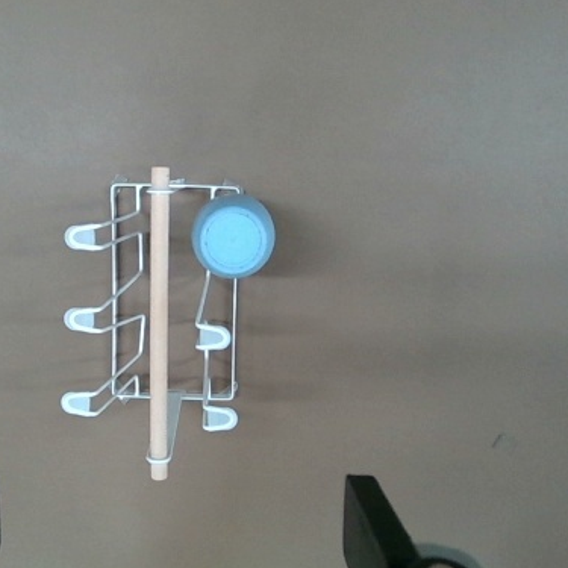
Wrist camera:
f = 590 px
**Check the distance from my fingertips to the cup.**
30.9 centimetres

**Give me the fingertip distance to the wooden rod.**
29.3 centimetres

